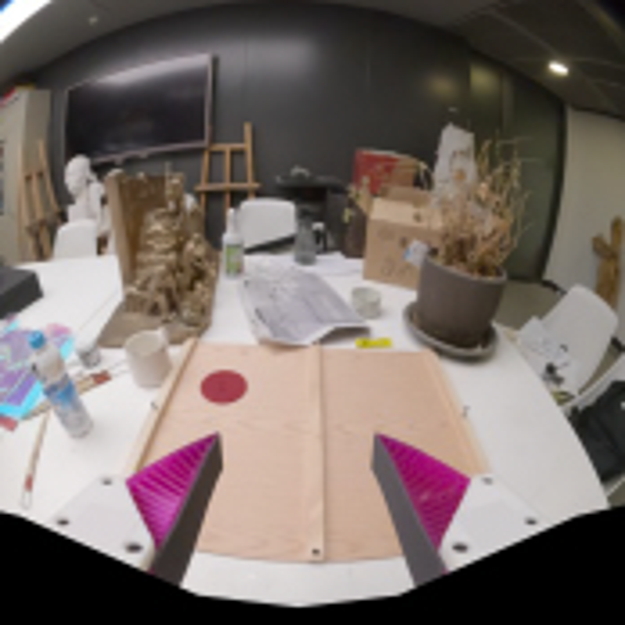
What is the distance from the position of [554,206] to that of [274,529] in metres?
4.56

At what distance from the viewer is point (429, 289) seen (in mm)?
694

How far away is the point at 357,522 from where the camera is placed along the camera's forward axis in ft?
1.14

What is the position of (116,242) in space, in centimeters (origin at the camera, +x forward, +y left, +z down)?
(65.5, 48.3, -17.8)

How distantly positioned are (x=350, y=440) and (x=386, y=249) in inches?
26.64

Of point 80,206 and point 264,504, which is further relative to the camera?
point 80,206

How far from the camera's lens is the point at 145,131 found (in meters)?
1.99

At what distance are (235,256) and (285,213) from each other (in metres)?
1.01

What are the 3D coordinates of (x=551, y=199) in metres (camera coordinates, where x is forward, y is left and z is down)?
(2.912, -3.090, -1.476)

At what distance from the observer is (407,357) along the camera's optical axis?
68.3cm

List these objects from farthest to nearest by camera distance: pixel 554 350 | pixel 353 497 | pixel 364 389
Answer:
pixel 554 350, pixel 364 389, pixel 353 497

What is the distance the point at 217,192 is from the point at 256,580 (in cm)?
264.0

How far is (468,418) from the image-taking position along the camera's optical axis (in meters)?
0.52

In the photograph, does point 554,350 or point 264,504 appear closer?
point 264,504

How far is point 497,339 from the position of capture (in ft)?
2.31

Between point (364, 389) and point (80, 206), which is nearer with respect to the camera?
point (364, 389)

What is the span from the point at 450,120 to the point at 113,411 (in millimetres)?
3067

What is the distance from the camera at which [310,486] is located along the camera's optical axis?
387mm

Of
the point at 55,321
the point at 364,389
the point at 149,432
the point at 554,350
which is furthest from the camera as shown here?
the point at 554,350

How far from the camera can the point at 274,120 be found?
2.19 metres

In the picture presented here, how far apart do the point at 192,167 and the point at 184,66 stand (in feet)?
3.11

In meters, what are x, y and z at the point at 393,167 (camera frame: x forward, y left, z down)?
(2.025, -0.584, -1.041)

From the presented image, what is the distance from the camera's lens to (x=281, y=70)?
6.464 feet
